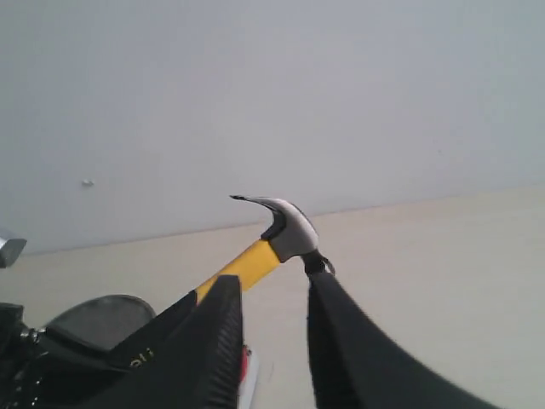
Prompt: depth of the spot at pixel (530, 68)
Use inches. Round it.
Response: Looks like 22 in.

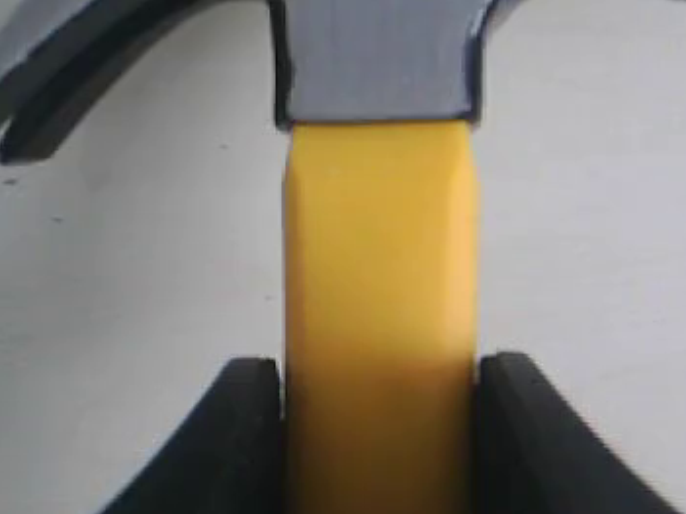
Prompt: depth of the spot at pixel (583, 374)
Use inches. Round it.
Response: Looks like 7 in.

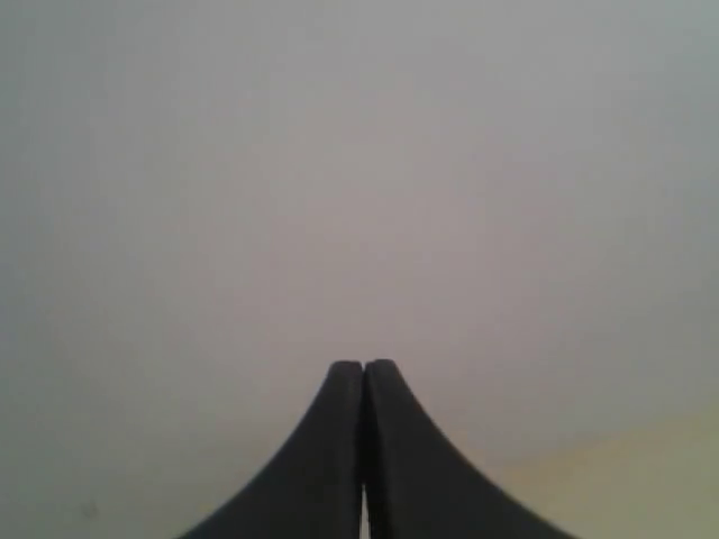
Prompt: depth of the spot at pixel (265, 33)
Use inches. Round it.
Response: Looks like 19 in.

